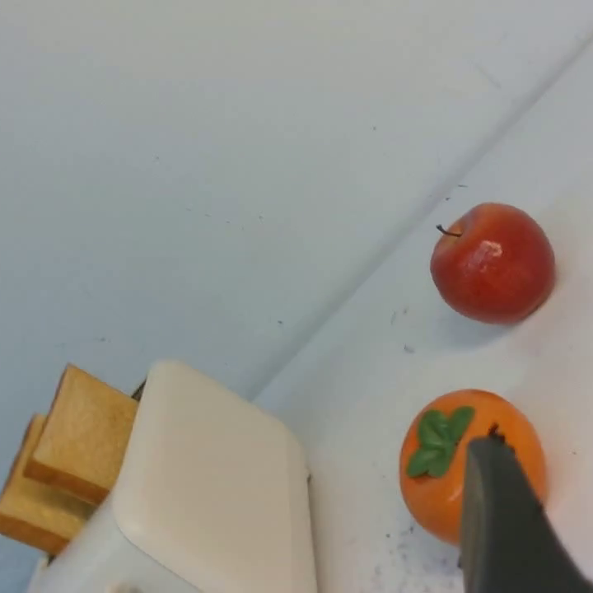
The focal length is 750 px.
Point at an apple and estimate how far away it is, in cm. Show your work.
Pixel: (492, 266)
Opposite edges: (465, 213), (522, 320)
Size in pixels = sqrt((522 - 465)**2 + (320 - 213)**2) = 121 px
Physical size ~ 8.2 cm
Depth = focal length * physical size / size in pixels = 750 * 8.2 / 121 = 50.8 cm
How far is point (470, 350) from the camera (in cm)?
55.7
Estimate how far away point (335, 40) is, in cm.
72.9
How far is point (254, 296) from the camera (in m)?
0.86
